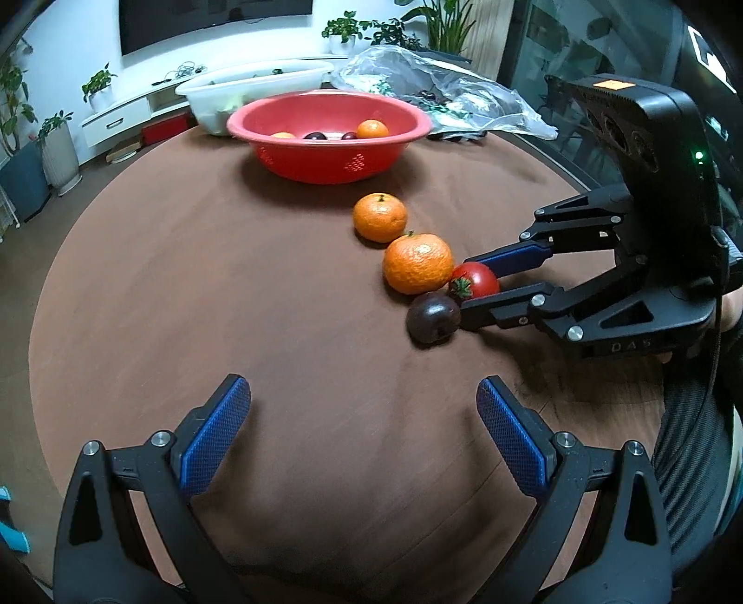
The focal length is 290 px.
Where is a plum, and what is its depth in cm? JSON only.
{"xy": [433, 317], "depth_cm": 14.3}
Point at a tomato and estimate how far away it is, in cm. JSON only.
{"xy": [478, 278], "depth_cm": 15.4}
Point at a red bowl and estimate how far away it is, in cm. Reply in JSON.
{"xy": [324, 157], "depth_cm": 19.8}
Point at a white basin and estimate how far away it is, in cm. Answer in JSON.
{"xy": [250, 88], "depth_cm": 24.5}
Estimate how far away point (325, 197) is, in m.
0.23
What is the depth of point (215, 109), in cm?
26.5
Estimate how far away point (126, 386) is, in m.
0.12
